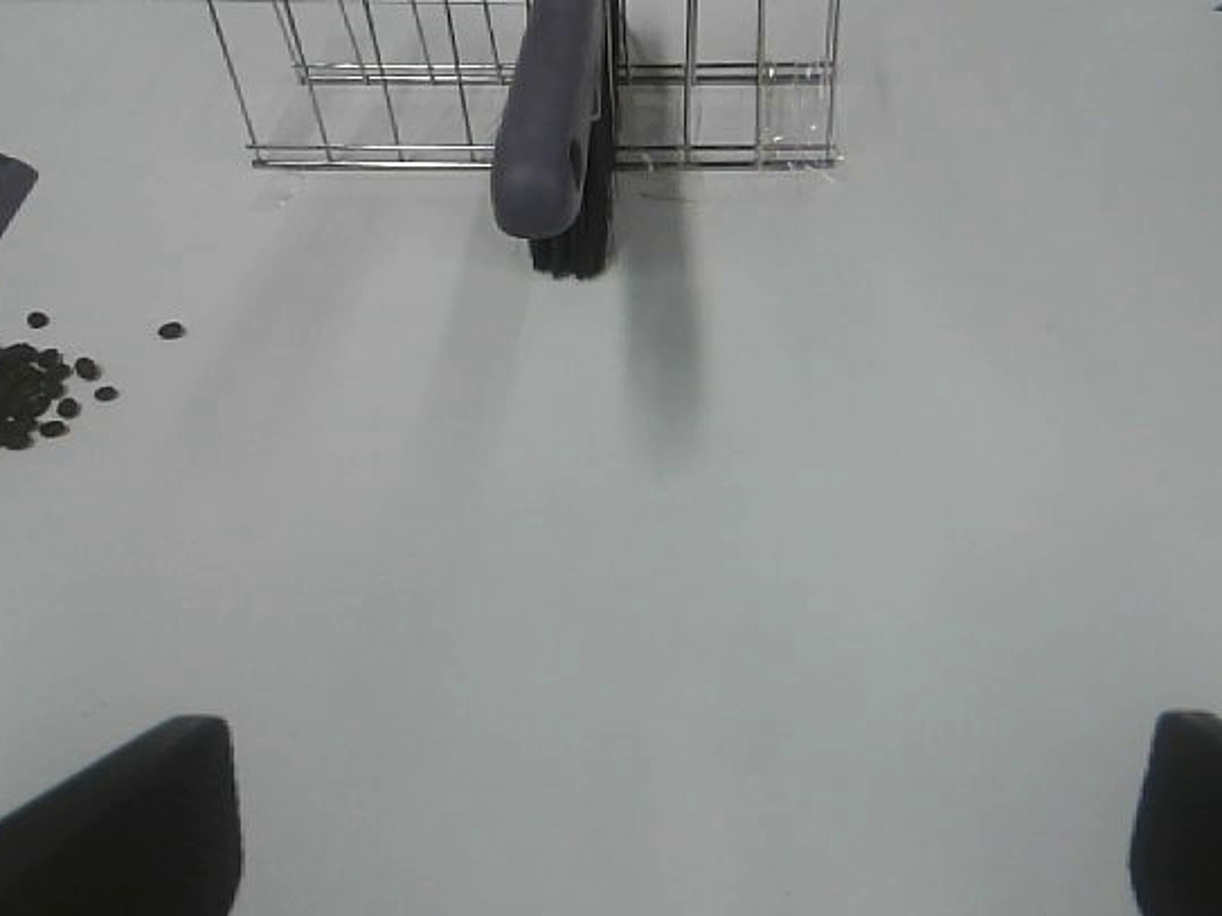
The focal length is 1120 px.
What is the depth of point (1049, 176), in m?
0.571
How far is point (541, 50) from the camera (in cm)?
40.6
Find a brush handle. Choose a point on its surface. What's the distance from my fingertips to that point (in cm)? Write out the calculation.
Where the fingertips would meet: at (689, 793), depth ≈ 12.0 cm
Brush handle: at (538, 167), depth ≈ 35.0 cm
Forward = object depth - fingertip depth = 35.0 - 12.0 = 23.0 cm
Right of the fingertips ≈ -4.6 cm
Down from the fingertips ≈ -13.5 cm
Distance = √(forward² + right² + down²) = √(23.0² + (-4.6)² + (-13.5)²) = 27.1 cm
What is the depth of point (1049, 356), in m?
0.490
